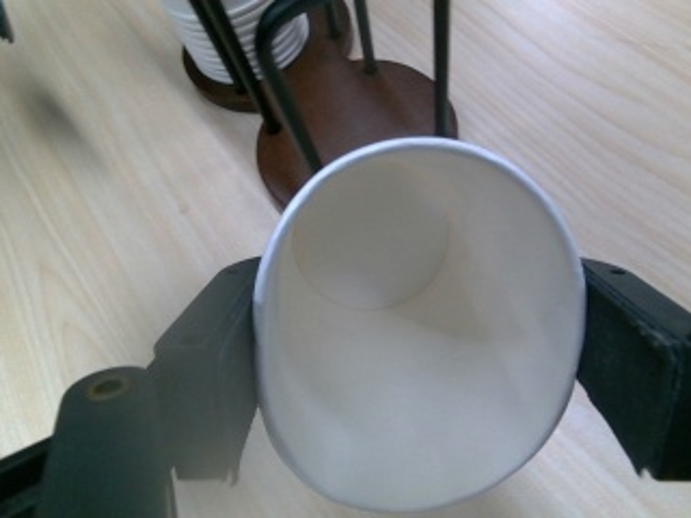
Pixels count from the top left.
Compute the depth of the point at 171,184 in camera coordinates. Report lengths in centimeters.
In camera coordinates, the point at 171,184 has a depth of 26.9 centimeters.
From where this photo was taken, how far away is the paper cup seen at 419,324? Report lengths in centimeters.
From where the picture was taken, the paper cup seen at 419,324 is about 14.7 centimeters away.
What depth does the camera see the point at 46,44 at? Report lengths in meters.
The point at 46,44 is at a depth of 0.344 meters.
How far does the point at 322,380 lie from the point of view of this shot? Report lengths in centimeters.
The distance between the lens and the point at 322,380 is 11.3 centimeters.
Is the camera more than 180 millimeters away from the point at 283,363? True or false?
false
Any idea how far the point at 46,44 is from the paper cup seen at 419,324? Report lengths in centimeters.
The distance of the point at 46,44 from the paper cup seen at 419,324 is about 35.1 centimeters.
